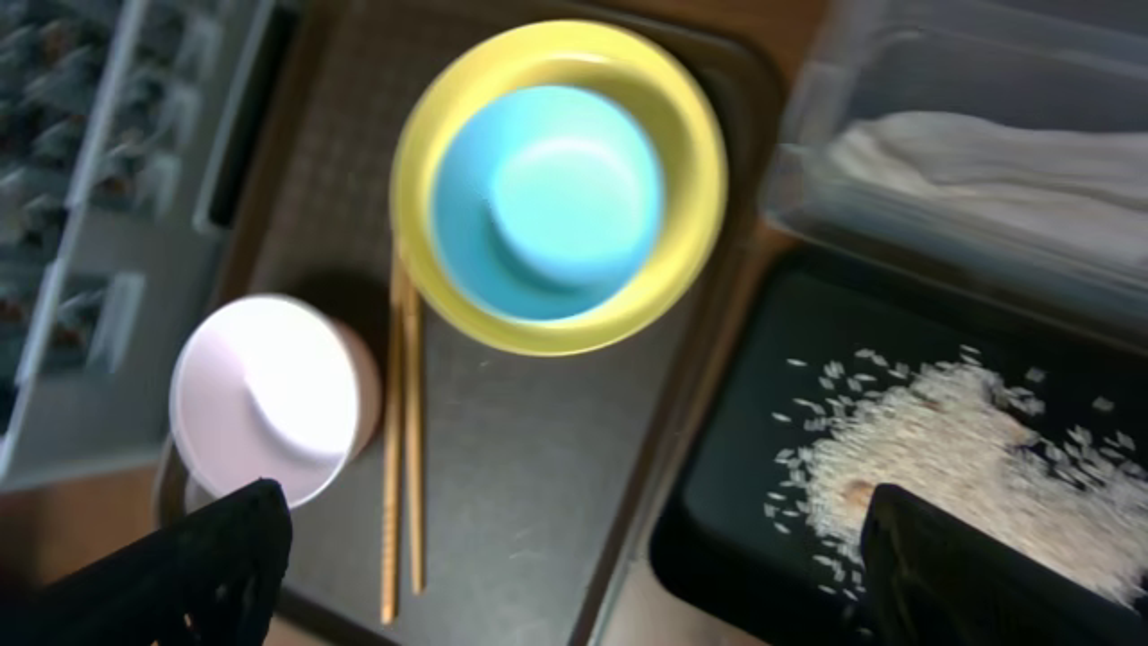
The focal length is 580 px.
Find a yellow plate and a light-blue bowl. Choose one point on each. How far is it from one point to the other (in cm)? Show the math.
Yellow plate: pixel (564, 52), depth ≈ 33.0 cm
Light-blue bowl: pixel (547, 182), depth ≈ 33.8 cm
Gap in the image plane ≈ 7.3 cm
Depth gap = 33.8 − 33.0 = 0.8 cm
Straight-line distance = √(gap in the image plane² + depth gap²) = √(7.3² + 0.8²) = 7.3 cm
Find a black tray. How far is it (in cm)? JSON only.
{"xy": [838, 305], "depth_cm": 30.9}
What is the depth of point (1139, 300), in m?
0.27
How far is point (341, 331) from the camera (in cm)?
33.4
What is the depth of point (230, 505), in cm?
8.2
